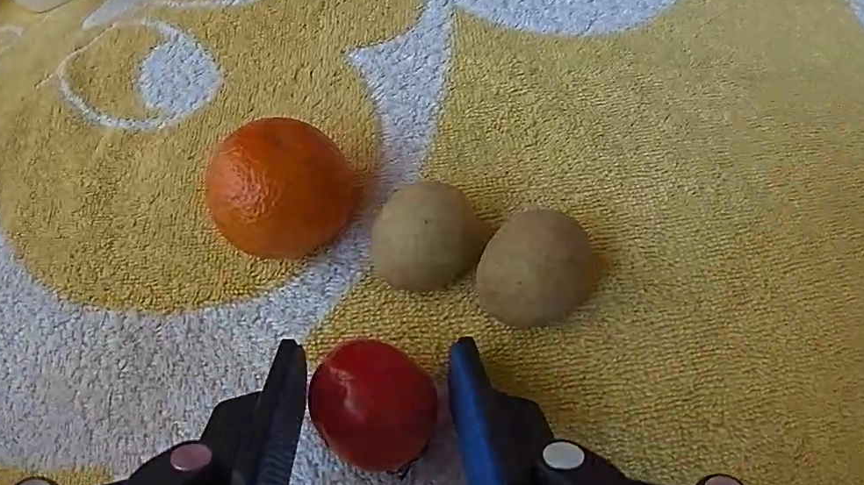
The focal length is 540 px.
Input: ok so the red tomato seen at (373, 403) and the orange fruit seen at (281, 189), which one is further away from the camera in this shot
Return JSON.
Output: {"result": "orange fruit"}
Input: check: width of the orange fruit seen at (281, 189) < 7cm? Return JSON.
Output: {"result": true}
